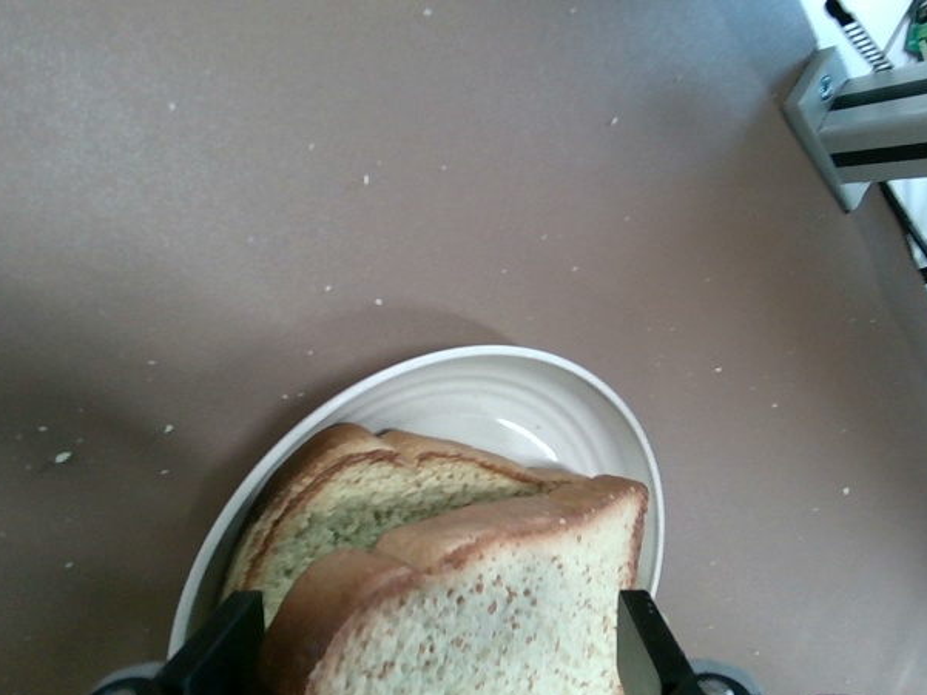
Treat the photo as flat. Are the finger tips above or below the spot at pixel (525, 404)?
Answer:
In the photo, the finger tips are below the spot at pixel (525, 404).
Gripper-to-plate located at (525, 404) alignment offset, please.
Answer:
Translate 28 millimetres right and 45 millimetres up.
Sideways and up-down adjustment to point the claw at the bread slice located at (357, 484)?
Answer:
Shift 29 millimetres left and 26 millimetres up.
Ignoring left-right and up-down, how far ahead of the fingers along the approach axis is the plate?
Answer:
75 millimetres.
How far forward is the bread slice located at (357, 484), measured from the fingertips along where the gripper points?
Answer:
26 millimetres more.
